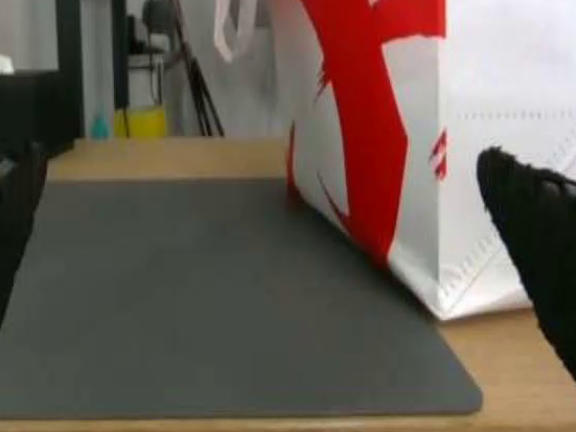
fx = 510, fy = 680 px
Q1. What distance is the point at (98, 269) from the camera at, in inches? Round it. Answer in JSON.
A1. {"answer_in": 15}

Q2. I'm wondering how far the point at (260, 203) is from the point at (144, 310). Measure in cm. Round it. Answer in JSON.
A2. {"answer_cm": 21}

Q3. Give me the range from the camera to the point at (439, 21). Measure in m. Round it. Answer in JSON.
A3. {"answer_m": 0.30}

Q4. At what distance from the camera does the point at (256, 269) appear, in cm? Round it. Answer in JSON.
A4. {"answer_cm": 38}

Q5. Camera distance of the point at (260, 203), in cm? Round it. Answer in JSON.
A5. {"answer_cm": 52}

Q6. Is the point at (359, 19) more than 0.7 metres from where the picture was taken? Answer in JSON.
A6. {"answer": false}

